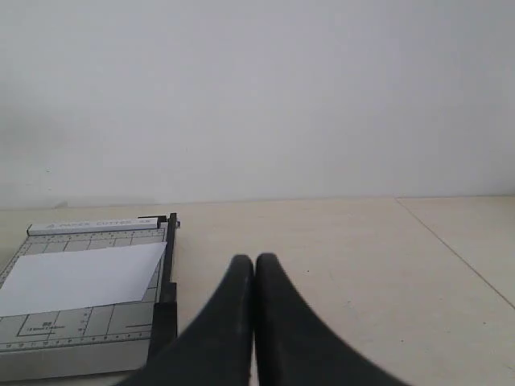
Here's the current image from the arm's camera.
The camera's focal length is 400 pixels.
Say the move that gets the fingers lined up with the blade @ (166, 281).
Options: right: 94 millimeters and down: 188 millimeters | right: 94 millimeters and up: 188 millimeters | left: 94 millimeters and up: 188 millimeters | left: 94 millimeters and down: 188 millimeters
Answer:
left: 94 millimeters and down: 188 millimeters
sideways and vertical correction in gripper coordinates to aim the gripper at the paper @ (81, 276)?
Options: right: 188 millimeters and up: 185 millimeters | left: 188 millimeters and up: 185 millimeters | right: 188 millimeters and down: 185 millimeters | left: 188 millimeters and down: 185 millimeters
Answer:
left: 188 millimeters and down: 185 millimeters
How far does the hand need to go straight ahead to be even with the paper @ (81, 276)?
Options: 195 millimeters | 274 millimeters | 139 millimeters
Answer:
274 millimeters
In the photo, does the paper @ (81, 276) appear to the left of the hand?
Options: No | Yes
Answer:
Yes
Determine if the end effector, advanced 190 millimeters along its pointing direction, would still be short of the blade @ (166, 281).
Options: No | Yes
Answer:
Yes
